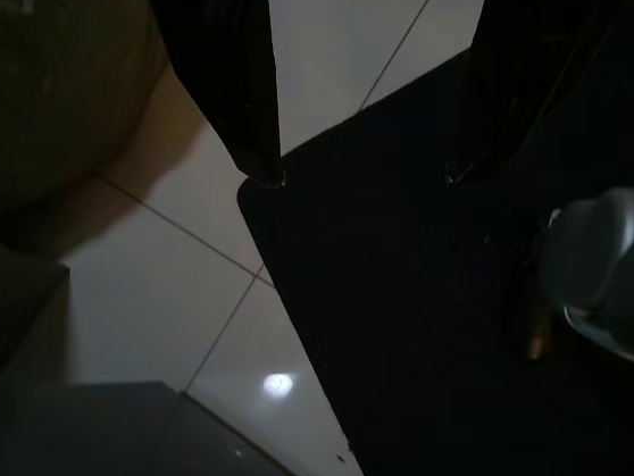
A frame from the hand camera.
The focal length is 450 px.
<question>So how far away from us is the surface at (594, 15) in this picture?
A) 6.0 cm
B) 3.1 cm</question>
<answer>A</answer>
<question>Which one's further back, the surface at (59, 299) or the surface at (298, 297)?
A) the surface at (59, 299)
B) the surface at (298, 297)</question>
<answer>A</answer>
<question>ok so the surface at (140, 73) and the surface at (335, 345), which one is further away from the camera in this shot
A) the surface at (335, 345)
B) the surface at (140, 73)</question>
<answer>B</answer>
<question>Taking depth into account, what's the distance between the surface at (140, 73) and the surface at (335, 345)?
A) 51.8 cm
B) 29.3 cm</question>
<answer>A</answer>
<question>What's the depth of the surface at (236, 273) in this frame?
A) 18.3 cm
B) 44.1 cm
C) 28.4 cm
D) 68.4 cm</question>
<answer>D</answer>
